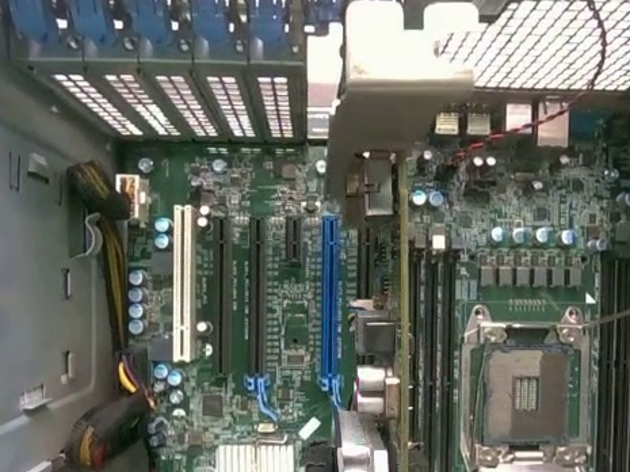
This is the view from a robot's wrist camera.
**Question:** need width of the CPU socket
Roughly is fine.
**Answer:** 8cm.

**Question:** From this vantage point, how far off is the motherboard? Roughly is fine.
**Answer:** 31cm.

